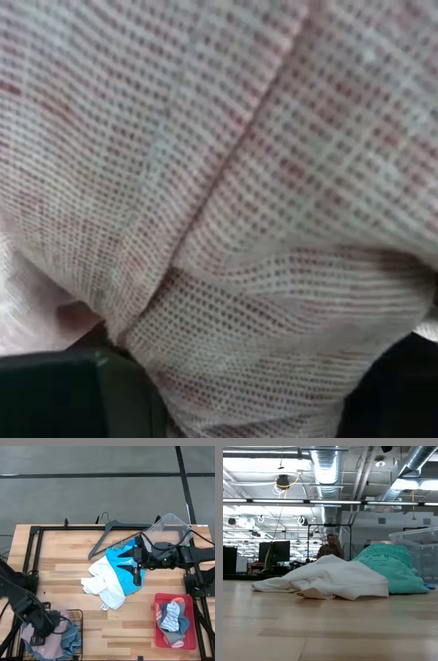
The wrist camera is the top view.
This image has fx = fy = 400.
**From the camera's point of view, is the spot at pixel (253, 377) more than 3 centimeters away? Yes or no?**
Yes.

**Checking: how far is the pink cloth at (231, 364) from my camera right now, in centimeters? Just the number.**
6

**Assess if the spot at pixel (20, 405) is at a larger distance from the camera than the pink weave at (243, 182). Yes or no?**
No.

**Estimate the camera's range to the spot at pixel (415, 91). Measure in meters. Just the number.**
0.05

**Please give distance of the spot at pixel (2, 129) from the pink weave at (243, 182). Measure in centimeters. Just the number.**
4

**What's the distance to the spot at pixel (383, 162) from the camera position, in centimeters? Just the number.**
5

